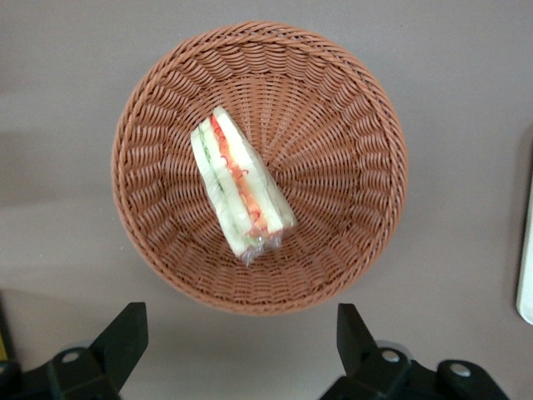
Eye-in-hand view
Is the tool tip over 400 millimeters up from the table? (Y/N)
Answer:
N
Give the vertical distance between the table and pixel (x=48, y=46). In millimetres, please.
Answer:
Approximately 0 millimeters
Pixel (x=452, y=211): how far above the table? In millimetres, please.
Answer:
Approximately 0 millimeters
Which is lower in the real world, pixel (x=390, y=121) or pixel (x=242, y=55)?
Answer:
Pixel (x=242, y=55)
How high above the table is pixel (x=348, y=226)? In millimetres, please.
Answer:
Approximately 19 millimeters
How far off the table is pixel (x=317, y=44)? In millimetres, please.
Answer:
Approximately 57 millimeters
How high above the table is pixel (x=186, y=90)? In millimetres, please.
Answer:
Approximately 24 millimeters
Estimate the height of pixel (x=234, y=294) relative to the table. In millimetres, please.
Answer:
Approximately 44 millimeters
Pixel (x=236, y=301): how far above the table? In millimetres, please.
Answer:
Approximately 49 millimeters
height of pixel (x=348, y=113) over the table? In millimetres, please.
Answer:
Approximately 23 millimeters
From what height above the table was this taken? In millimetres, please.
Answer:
Approximately 370 millimeters
